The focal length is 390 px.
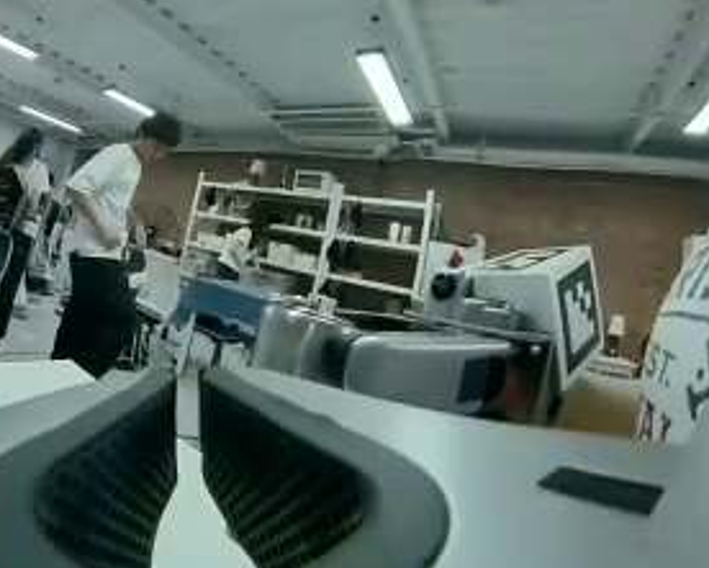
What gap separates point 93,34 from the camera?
104.81 inches

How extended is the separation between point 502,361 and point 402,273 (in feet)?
13.427

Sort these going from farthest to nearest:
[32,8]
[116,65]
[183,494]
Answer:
[116,65]
[32,8]
[183,494]

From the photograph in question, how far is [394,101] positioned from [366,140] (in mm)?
1270

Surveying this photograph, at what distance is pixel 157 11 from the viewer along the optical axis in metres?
2.330

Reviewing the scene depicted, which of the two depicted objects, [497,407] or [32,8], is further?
[32,8]

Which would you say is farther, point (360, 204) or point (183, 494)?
point (360, 204)

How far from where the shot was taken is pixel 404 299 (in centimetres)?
415.5

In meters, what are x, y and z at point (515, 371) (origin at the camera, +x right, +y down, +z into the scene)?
(0.083, 0.046, 0.217)

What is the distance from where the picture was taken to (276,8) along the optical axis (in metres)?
2.448

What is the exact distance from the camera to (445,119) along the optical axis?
3.923 meters

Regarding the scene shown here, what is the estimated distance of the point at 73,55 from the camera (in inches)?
120.32

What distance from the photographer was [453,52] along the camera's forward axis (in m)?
2.939

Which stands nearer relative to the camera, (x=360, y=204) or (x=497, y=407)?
(x=497, y=407)

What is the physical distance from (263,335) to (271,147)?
4.956m

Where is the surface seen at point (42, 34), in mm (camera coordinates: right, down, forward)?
(-3092, -2580, 2556)

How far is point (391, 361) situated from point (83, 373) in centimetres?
70.3

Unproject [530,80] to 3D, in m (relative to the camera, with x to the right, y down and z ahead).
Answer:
(1.634, -1.606, 3.235)

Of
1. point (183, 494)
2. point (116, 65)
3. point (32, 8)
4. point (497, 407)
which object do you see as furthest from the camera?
point (116, 65)

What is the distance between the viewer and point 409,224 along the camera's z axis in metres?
4.250

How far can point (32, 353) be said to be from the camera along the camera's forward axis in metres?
2.137

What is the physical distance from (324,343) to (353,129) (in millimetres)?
4493

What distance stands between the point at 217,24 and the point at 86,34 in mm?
1534
